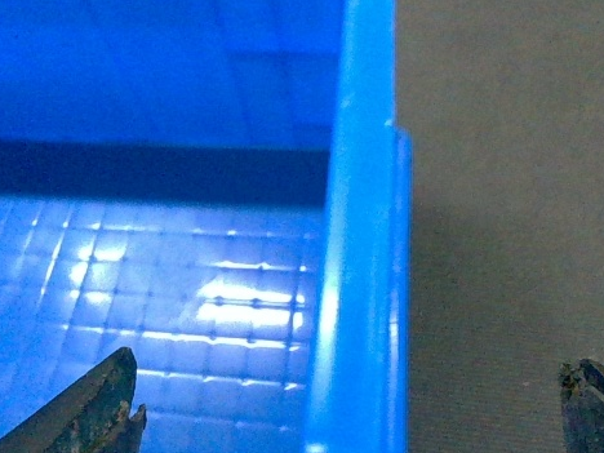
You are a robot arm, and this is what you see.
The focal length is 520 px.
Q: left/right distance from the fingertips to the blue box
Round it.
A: Left: 5 inches.
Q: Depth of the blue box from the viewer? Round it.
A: About 13 inches.
